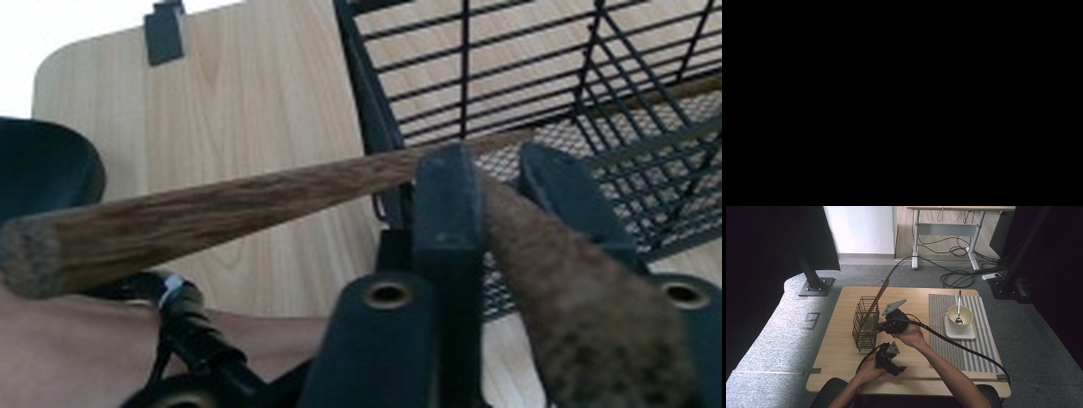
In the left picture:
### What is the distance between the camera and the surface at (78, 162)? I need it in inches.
12.4 inches

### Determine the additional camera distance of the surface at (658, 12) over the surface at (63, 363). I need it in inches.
5.7 inches

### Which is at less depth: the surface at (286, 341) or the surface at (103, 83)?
The surface at (286, 341)

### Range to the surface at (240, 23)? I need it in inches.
15.3 inches

